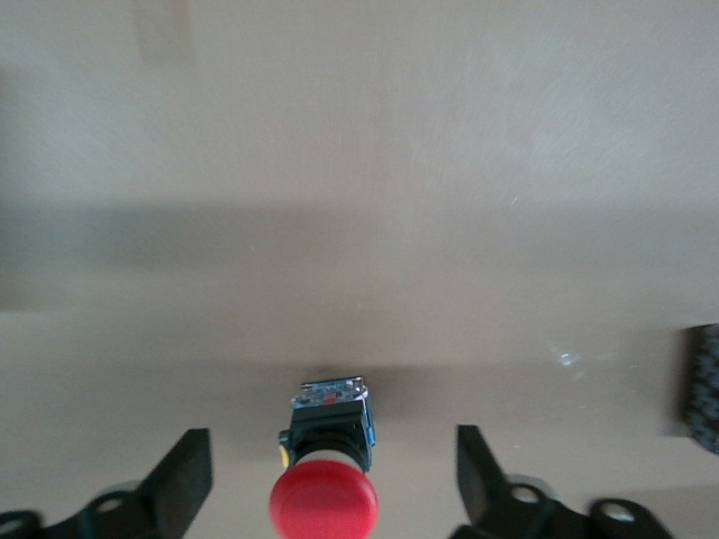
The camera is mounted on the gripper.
sideways + vertical offset from gripper axis to the red button
Reply in plain English.

The sideways and vertical offset from the gripper's axis to the red button is 0.1 in to the left and 0.6 in down.

